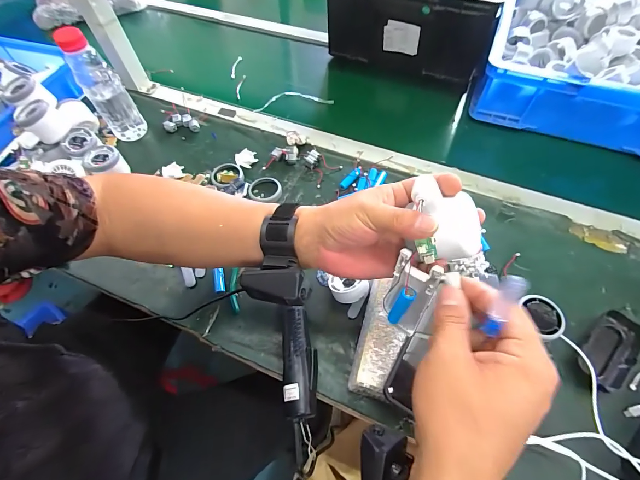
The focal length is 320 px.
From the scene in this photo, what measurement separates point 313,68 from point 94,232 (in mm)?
691

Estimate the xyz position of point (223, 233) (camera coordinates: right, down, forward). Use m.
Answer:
(-0.097, -0.006, 0.325)

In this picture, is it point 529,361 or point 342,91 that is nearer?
point 529,361

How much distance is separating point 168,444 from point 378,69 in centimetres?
85.3

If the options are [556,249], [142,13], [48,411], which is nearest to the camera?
[48,411]

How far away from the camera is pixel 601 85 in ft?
1.72

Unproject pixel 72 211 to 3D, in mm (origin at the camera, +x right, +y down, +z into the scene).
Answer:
(-228, -26, 298)

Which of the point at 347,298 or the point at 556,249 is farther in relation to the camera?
the point at 556,249

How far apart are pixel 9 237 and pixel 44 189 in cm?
5.2

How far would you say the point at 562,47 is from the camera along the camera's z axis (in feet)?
2.01

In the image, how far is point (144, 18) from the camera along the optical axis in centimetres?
92.7

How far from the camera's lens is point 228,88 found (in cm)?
106.5

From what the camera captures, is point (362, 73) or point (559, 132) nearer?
point (559, 132)

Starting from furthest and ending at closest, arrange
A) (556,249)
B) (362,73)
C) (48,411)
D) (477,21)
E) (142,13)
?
(142,13)
(362,73)
(477,21)
(556,249)
(48,411)

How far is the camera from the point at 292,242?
1.047 ft

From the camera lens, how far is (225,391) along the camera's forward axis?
0.60 metres

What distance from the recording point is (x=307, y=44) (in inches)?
32.90

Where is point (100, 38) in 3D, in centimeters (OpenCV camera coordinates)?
(-43.2, -39.7, 63.8)

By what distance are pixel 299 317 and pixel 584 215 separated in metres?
0.50

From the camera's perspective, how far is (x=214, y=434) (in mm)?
531

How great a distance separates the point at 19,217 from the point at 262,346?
0.30 m

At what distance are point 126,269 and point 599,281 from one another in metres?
0.71

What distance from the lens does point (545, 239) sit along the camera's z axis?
51.5 centimetres
